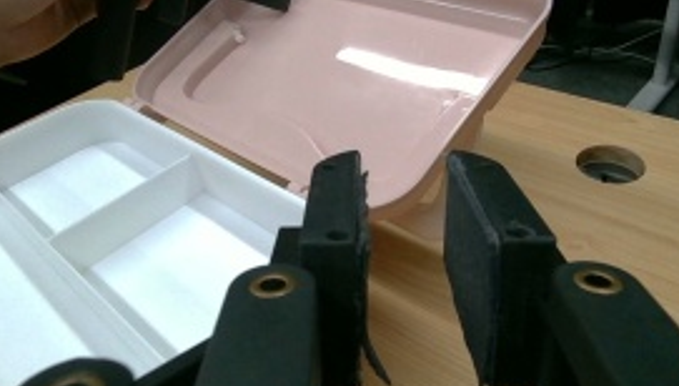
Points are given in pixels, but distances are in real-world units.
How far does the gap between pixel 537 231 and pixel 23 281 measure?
0.244 m

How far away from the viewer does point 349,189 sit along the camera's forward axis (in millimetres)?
89

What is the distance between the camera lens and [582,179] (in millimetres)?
404

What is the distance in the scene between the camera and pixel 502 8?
29.7cm

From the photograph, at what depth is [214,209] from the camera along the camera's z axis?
0.269 m

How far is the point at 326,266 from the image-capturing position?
0.243 feet

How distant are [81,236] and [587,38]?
205.5 centimetres

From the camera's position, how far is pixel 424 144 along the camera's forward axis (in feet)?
0.887

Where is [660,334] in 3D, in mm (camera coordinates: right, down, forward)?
(35, 16, 59)

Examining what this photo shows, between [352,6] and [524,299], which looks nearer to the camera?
[524,299]

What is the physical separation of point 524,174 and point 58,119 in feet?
1.063

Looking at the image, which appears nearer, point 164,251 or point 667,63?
point 164,251

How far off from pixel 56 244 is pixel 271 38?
0.631 feet

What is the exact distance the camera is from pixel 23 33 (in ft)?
1.119

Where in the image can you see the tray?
(43, 234)

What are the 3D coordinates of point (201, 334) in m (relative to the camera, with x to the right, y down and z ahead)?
(-0.052, 0.054, 0.215)

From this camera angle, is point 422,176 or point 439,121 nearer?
point 422,176

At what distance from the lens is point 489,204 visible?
84 millimetres
